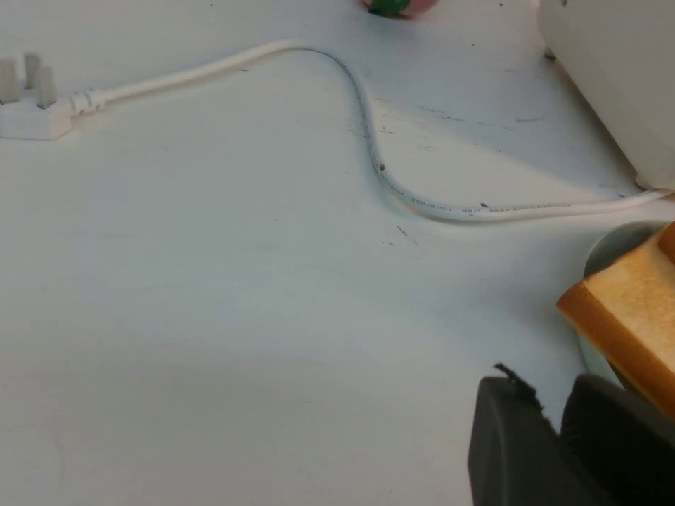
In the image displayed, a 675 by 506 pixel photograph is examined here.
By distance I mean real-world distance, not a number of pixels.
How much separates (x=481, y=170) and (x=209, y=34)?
0.653 feet

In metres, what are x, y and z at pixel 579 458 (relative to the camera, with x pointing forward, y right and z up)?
(0.107, 0.040, -0.034)

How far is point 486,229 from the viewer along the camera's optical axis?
1.128 ft

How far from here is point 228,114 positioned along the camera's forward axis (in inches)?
14.09

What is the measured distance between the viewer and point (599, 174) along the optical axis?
16.46 inches

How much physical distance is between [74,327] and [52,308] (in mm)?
12

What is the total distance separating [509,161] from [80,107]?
9.87 inches

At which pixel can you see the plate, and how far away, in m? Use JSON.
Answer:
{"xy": [614, 243], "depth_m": 0.338}

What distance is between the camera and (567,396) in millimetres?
272

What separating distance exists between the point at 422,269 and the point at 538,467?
219 millimetres

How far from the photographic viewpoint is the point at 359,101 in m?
0.406

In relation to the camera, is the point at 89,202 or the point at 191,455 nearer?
the point at 191,455

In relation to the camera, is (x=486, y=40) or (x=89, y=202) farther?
(x=486, y=40)

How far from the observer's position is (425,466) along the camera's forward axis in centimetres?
23.0

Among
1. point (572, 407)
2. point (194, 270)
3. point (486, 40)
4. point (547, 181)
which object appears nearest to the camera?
point (572, 407)

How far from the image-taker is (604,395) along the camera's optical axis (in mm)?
109

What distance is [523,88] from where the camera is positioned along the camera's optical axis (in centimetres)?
48.1

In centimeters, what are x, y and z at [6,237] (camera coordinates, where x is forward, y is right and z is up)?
(25.4, -13.6, 0.7)
